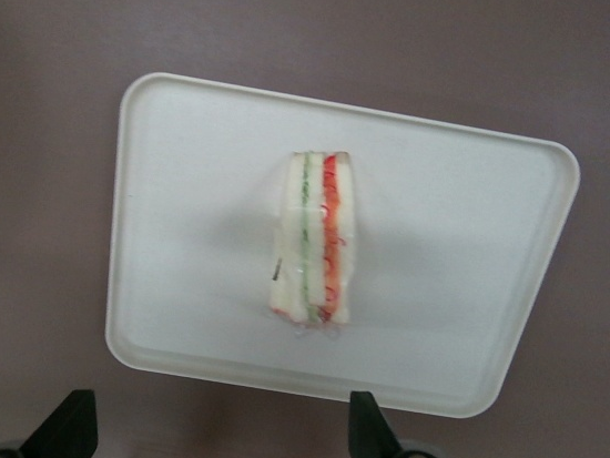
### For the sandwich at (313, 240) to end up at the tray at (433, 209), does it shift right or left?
Right.

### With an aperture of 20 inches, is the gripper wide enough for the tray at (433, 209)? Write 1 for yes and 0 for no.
1

